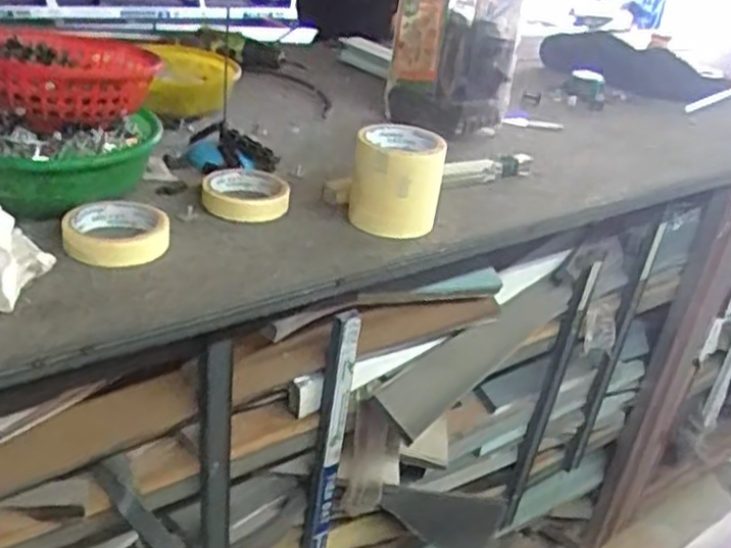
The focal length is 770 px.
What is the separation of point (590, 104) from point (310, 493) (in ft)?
2.815

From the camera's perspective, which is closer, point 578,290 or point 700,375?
point 578,290

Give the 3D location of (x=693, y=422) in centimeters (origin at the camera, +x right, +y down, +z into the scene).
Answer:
(76.8, 34.9, 179.9)

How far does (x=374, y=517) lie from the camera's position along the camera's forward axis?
108.5cm

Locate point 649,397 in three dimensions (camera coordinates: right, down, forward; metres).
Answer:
(0.567, 0.246, 1.535)

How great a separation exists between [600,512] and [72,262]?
1.363 m

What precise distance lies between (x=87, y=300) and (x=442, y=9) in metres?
0.537

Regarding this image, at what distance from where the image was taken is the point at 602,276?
1203 mm

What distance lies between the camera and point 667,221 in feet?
3.970

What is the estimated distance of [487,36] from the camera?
1.041m

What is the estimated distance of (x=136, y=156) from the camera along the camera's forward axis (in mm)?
740

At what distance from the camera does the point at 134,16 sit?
1949mm

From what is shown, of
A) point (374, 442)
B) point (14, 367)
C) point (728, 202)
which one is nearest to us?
point (14, 367)

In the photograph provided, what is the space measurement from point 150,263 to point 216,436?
0.206m

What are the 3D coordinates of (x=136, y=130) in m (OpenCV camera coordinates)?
(-0.225, -0.141, 0.763)

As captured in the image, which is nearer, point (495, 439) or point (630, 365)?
point (495, 439)

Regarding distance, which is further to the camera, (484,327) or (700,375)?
(700,375)

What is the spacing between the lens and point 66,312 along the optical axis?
0.604 metres

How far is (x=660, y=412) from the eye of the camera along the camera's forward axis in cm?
160.6

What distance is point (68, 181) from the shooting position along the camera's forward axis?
2.240 ft

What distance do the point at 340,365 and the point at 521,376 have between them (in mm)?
448

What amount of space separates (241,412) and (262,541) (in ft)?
0.710

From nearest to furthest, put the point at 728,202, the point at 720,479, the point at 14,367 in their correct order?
the point at 14,367 → the point at 728,202 → the point at 720,479
